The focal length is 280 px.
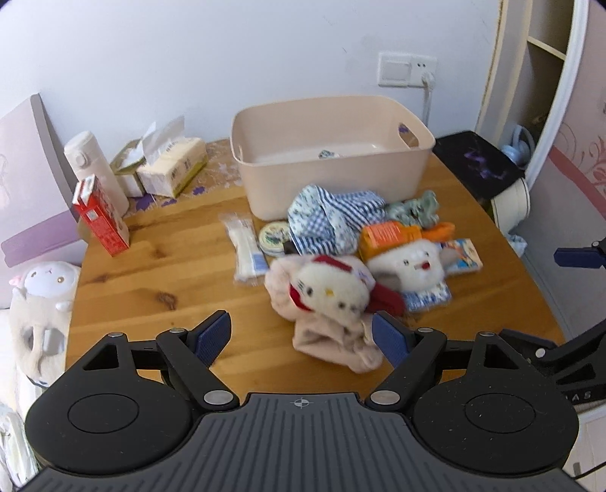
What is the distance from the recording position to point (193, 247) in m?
0.41

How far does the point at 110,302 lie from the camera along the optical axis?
13.82 inches

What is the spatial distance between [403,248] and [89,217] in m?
0.44

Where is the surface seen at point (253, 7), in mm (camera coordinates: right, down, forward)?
(-94, -466, 394)

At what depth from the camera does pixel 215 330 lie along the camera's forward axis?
0.387 ft

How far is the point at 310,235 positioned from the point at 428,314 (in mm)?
179

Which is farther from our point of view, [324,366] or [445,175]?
[445,175]

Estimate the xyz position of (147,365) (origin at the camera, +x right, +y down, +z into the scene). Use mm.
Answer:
(-55, 42, 84)

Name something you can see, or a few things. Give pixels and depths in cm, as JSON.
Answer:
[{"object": "pink plush", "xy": [326, 299], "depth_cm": 23.6}, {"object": "table", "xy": [144, 265], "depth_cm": 39.3}]

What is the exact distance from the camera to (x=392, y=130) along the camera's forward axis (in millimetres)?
485

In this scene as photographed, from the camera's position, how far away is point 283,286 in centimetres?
29.1

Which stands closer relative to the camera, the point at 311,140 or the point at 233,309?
the point at 233,309

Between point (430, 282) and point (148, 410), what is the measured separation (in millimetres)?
309

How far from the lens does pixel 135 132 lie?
52.3 centimetres

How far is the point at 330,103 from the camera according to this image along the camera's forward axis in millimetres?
472

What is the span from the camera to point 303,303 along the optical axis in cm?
25.7

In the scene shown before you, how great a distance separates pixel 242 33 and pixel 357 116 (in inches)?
11.42

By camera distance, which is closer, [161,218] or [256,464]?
[256,464]
